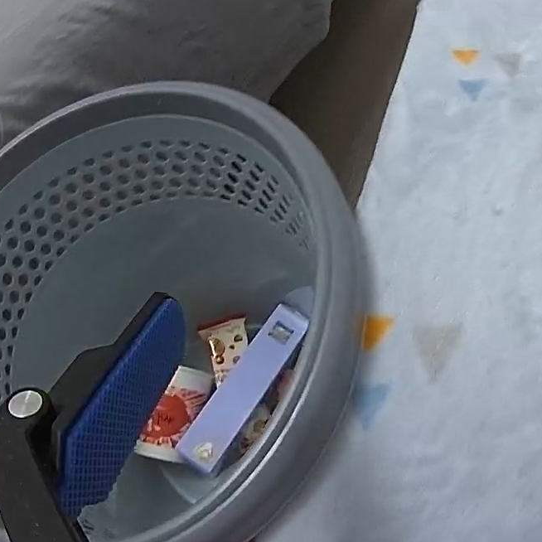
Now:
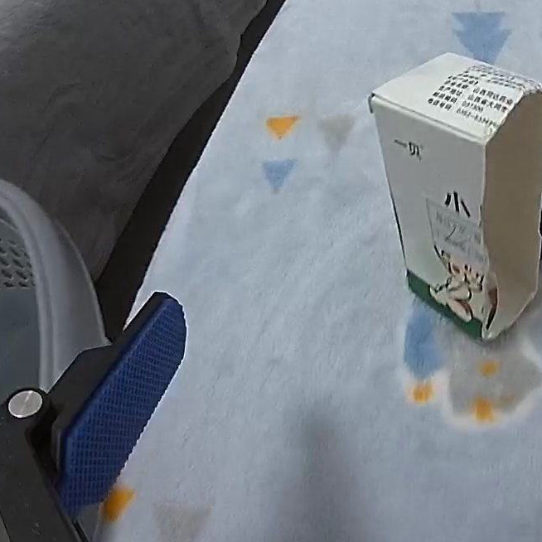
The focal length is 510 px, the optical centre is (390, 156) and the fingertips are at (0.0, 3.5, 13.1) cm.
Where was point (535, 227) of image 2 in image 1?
out of view
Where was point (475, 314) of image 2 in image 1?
out of view
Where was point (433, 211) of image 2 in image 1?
out of view
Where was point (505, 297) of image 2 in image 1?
out of view
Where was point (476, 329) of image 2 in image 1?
out of view
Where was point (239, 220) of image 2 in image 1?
[450, 118]
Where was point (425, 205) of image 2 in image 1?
out of view
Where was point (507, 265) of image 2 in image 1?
out of view
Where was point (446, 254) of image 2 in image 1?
out of view
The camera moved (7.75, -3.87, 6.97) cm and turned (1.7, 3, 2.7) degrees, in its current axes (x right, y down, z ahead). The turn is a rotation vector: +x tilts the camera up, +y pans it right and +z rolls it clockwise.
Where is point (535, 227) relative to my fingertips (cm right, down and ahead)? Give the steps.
Same point in image 1: out of view, so can't triangulate
Estimated depth ≈ 14.1 cm
Right of the camera ≈ 4.2 cm
Down from the camera ≈ 2.0 cm
From the fingertips = (right, down, depth) − fingertips = (4.2, 2.0, 14.1) − (0.0, 3.5, 13.1) = (4.2, -1.5, 1.0) cm
Is that point where the fingertips would close? maybe
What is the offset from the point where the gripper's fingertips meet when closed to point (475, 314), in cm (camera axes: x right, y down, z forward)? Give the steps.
Same point in image 1: out of view, so can't triangulate
Estimated depth ≈ 14.9 cm
Right of the camera ≈ 2.6 cm
Down from the camera ≈ 4.8 cm
From the fingertips = (right, down, depth) − fingertips = (2.6, 4.8, 14.9) − (0.0, 3.5, 13.1) = (2.6, 1.3, 1.8) cm
Is that point where the fingertips would close? maybe
